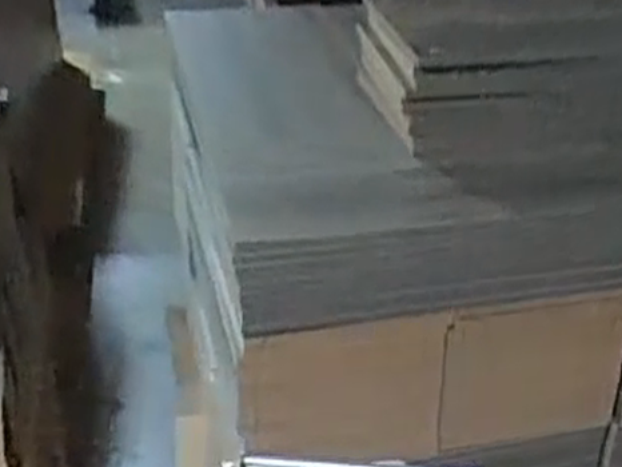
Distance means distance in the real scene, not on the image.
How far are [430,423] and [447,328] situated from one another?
17.4cm

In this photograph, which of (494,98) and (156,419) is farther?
(156,419)

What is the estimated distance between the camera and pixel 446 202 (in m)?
1.250

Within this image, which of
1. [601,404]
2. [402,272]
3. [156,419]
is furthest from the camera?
[156,419]

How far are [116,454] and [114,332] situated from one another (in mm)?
424

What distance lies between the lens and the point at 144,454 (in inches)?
80.43

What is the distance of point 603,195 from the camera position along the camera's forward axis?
1.309 m

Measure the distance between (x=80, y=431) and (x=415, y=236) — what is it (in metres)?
0.974

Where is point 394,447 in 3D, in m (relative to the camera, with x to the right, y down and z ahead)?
(0.113, 0.296, 1.444)

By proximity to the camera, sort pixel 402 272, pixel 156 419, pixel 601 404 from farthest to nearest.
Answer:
pixel 156 419, pixel 601 404, pixel 402 272

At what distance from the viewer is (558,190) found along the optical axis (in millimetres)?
1304

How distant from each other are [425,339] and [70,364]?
0.959 m

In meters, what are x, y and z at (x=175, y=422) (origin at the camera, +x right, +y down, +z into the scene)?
(-0.247, 0.347, 1.967)

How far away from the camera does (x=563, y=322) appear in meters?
1.316

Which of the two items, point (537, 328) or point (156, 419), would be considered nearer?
point (537, 328)

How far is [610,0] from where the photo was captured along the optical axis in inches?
53.85

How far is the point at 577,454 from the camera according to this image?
1.449m

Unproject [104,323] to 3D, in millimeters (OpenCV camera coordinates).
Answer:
(-441, 199, 2374)

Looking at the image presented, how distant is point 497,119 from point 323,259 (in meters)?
0.298

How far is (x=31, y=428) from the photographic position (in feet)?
5.999

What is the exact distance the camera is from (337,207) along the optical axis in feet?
4.095

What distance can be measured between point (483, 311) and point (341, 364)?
19.3cm
